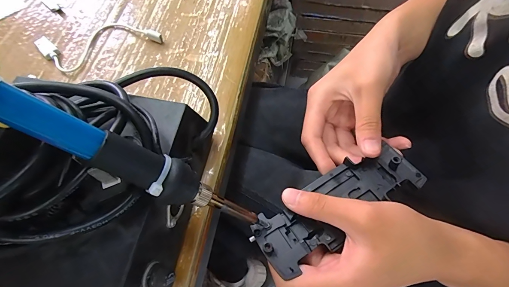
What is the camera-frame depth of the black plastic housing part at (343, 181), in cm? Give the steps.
Edge pixels: (264, 255), (408, 161)
Real span across the line of sight ≈ 12.3 cm
Apparent span = √((408 − 264)² + (255 − 161)²) = 172 px
Focal length ≈ 280 px
Depth = focal length × real span ÷ apparent span = 280 × 12.3 ÷ 172 = 20.0 cm
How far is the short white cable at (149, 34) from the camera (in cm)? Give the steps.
Edge pixels: (43, 56), (161, 34)
Real span across the line of sight ≈ 11.5 cm
Apparent span = √((161 − 43)² + (56 − 34)²) = 120 px
Depth = focal length × real span ÷ apparent span = 280 × 11.5 ÷ 120 = 26.8 cm
